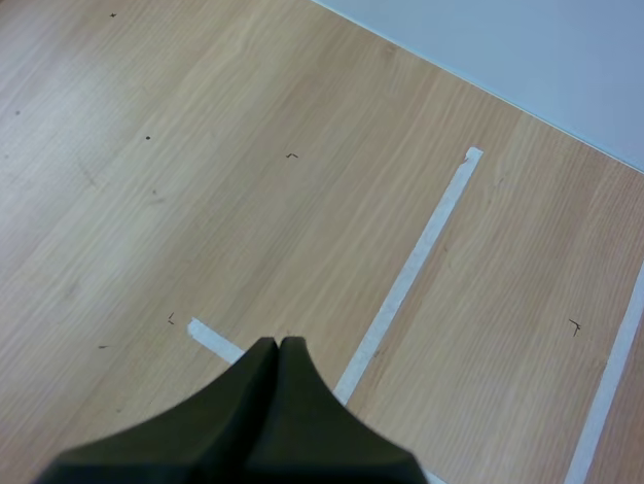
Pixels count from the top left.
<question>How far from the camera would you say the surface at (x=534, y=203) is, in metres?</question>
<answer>0.325 m</answer>
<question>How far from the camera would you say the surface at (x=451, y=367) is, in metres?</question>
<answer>0.286 m</answer>
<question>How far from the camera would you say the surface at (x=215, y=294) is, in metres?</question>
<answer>0.294 m</answer>
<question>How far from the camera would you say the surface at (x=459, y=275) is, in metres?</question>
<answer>0.306 m</answer>
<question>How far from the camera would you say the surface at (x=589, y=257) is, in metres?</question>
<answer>0.313 m</answer>
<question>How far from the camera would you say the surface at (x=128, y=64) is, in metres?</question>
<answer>0.348 m</answer>
